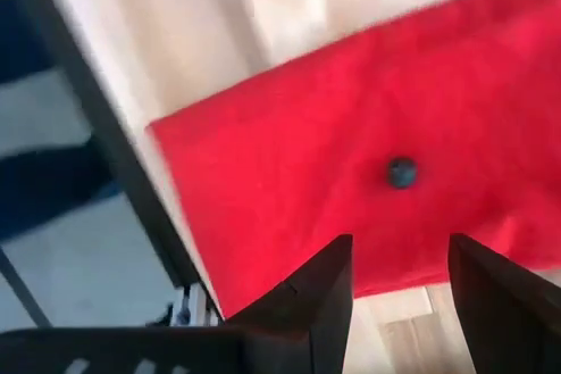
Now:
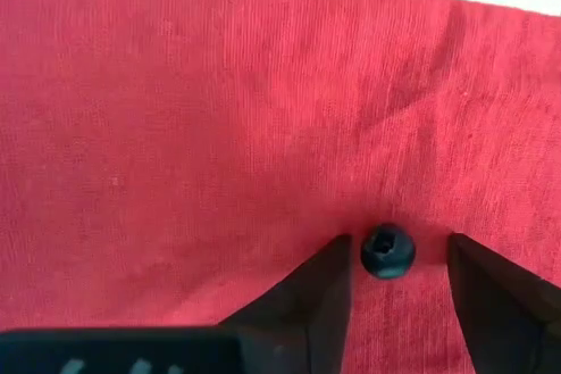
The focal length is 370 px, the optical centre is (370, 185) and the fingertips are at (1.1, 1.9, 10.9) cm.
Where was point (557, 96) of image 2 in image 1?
[450, 48]
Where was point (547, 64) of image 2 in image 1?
[437, 33]
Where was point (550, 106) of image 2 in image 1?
[449, 55]
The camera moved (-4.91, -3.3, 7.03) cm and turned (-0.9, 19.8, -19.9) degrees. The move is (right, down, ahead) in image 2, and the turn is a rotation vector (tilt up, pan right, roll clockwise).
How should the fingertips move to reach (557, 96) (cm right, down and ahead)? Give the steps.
Match in image 1: (450, 48)
Lens distortion: small
Corrected for the turn = (450, 48) rotated by (0.9, -19.8, 19.9) degrees = (365, 59)
Parallax in x = 365 - 557 = -192 px
Pixels from centre = 365 - 370 = -5 px
Depth = (focal length * move right - pixels from centre * move ahead) / parallax = (370 * (-4.91) - (-5) * 7.03) / (-192) = (-1816.7 - (-35.15)) / (-192) = -1781.55 / (-192) = 9.3 cm
Right of the camera = (x - centre x) * depth / focal length = (557 - 370) * 9.3 / 370 = 4.7 cm
Down from the camera = (y - centre y) * depth / focal length = (96 - 185) * 9.3 / 370 = -2.2 cm
From the fingertips = (right, down, depth) - fingertips = (4.7, -2.2, 9.3) - (1.1, 1.9, 10.9) = (3.6, -4.1, -1.6) cm
If I closed now, would that point be between the fingertips? no
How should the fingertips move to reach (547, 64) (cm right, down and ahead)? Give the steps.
Match in image 1: (437, 33)
Lens distortion: small
Corrected for the turn = (437, 33) rotated by (0.9, -19.8, 19.9) degrees = (359, 40)
Parallax in x = 359 - 547 = -188 px
Pixels from centre = 359 - 370 = -11 px
Depth = (focal length * move right - pixels from centre * move ahead) / parallax = (370 * (-4.91) - (-11) * 7.03) / (-188) = (-1816.7 - (-77.33)) / (-188) = -1739.37 / (-188) = 9.3 cm
Right of the camera = (x - centre x) * depth / focal length = (547 - 370) * 9.3 / 370 = 4.4 cm
Down from the camera = (y - centre y) * depth / focal length = (64 - 185) * 9.3 / 370 = -3.0 cm
From the fingertips = (right, down, depth) - fingertips = (4.4, -3.0, 9.3) - (1.1, 1.9, 10.9) = (3.3, -4.9, -1.6) cm
If I closed now, would that point be between the fingertips? no
